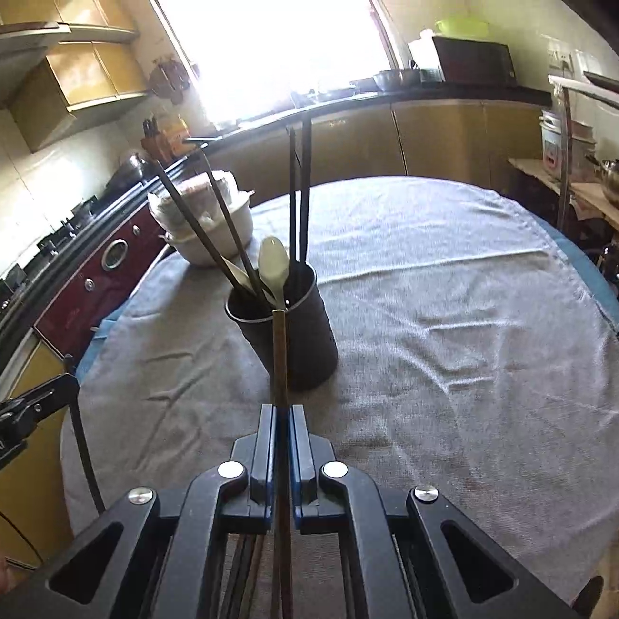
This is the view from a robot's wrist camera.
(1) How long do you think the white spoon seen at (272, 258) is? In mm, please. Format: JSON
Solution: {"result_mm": 56}
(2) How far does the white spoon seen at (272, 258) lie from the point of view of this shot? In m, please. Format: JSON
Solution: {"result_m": 0.261}
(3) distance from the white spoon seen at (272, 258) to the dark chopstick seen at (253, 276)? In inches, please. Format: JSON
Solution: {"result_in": 0.9}
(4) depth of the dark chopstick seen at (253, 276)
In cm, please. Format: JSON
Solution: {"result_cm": 26.4}
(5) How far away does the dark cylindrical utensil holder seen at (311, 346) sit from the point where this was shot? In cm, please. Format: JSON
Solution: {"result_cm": 25.0}
